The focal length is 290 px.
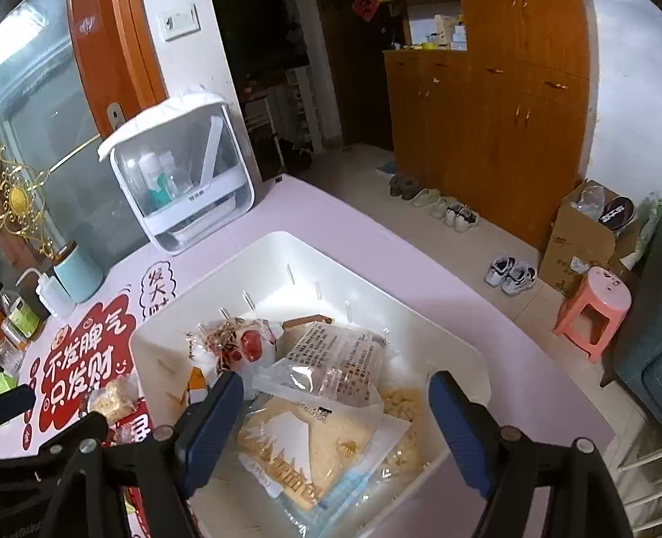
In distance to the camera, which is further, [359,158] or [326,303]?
[359,158]

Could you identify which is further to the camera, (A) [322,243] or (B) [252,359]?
(A) [322,243]

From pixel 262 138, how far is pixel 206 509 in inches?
104.08

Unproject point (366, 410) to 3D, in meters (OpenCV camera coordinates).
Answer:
(0.027, 0.108, 0.201)

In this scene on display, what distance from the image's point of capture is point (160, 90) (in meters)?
0.488

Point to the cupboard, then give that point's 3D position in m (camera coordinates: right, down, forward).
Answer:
[491,128], at (0.881, -0.808, 1.292)

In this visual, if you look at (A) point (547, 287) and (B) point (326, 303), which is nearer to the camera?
(B) point (326, 303)

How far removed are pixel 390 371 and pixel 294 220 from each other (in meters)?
0.366

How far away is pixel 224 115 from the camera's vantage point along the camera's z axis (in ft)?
1.612

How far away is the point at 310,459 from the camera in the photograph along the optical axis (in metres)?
0.189

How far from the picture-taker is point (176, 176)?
49.6 cm

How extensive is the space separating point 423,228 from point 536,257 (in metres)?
0.722

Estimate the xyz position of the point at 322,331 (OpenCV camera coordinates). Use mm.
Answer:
(-8, 61, 277)

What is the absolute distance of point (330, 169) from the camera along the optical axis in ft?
8.608

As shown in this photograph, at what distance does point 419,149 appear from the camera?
6.102 feet

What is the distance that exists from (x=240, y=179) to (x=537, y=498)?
27.42 inches

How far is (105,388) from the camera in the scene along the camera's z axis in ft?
0.957

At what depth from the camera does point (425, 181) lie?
77.73 inches
